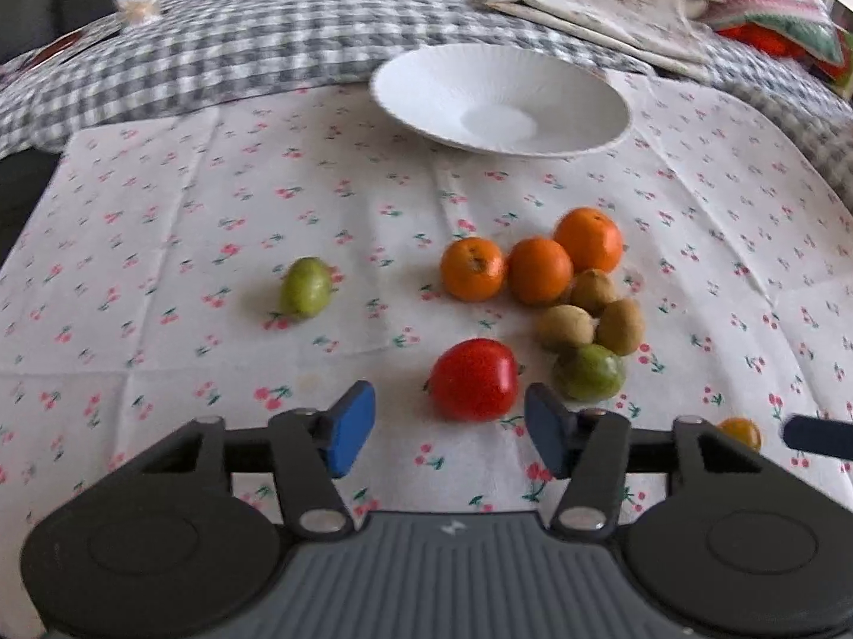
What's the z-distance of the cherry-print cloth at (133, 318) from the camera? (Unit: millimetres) 213 millimetres.
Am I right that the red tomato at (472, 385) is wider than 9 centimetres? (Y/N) N.
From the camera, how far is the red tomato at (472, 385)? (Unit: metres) 0.18 metres.
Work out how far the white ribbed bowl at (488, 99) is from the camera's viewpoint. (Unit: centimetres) 38 centimetres.
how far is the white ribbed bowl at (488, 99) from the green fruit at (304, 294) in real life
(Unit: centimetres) 27 centimetres.
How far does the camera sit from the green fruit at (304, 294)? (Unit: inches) 8 inches.
